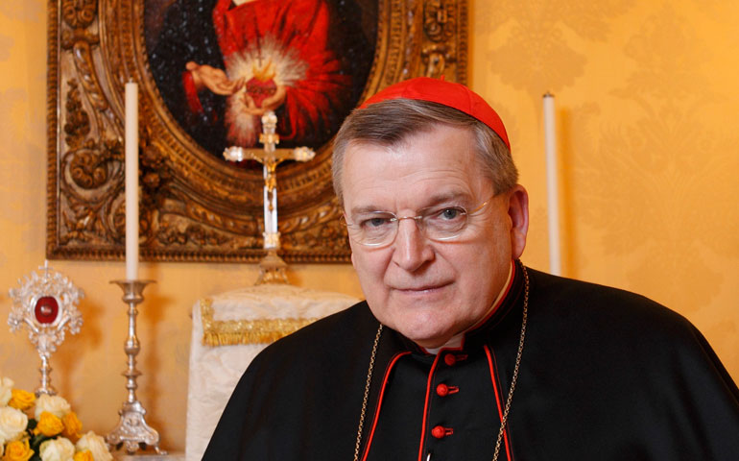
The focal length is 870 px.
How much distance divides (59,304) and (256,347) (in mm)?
724

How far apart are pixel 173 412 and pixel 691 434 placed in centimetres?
210

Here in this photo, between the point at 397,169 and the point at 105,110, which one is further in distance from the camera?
the point at 105,110

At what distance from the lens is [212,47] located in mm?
3338

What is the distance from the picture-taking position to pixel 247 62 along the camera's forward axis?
338 centimetres

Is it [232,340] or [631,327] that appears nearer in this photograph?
[631,327]

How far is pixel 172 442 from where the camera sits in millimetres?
3258

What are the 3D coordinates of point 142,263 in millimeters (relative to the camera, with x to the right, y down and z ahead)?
(-852, 124, 3260)

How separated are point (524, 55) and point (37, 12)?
1948 millimetres

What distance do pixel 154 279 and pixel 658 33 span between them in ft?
7.73

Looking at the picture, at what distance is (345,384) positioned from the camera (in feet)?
6.97

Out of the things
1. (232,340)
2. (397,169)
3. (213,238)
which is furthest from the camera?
(213,238)

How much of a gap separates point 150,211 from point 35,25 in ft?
2.65

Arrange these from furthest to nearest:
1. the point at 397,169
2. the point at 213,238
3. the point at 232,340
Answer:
the point at 213,238 → the point at 232,340 → the point at 397,169

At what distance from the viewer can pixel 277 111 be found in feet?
11.1

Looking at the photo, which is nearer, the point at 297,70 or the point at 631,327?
the point at 631,327

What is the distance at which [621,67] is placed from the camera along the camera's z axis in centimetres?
372

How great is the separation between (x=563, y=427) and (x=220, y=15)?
2218 mm

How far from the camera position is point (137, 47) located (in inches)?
128

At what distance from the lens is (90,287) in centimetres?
320

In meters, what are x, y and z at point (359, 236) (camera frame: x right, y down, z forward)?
(-0.02, 0.01, 1.84)

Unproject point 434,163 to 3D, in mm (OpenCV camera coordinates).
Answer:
(132, -136, 1769)

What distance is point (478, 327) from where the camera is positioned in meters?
1.94
